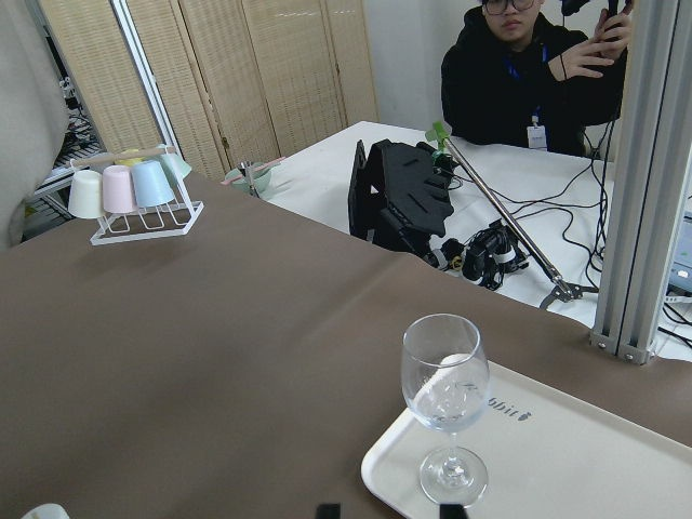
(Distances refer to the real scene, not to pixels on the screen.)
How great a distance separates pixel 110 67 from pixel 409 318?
147.2cm

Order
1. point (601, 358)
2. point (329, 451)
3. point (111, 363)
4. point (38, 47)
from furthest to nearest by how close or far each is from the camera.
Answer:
point (38, 47), point (111, 363), point (601, 358), point (329, 451)

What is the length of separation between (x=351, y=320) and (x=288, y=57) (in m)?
1.768

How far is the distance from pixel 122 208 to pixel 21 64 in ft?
3.082

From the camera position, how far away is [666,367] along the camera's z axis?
587mm

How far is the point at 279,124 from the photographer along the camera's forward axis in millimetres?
2277

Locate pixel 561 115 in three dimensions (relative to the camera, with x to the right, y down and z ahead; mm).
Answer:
(610, -407, 1422)

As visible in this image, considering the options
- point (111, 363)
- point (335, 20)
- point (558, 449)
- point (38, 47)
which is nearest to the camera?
point (558, 449)

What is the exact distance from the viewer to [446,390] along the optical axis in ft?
1.341

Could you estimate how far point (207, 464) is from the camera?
1.928ft

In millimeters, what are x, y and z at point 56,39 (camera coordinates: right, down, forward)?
(-900, -678, 1542)

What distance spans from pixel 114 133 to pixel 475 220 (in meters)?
1.302

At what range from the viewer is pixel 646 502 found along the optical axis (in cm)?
46.7

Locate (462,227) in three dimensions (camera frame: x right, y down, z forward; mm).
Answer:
(258, -69, 1124)

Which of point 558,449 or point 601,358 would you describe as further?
point 601,358

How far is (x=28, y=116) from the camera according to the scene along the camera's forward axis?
1.612 meters

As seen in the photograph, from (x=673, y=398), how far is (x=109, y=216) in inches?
45.25

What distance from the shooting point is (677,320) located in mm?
790

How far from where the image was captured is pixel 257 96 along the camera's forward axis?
7.030 ft

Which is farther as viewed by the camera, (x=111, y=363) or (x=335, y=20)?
(x=335, y=20)

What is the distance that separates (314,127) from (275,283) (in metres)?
1.698

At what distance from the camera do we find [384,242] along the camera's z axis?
972mm

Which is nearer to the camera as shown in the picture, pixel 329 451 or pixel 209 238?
pixel 329 451
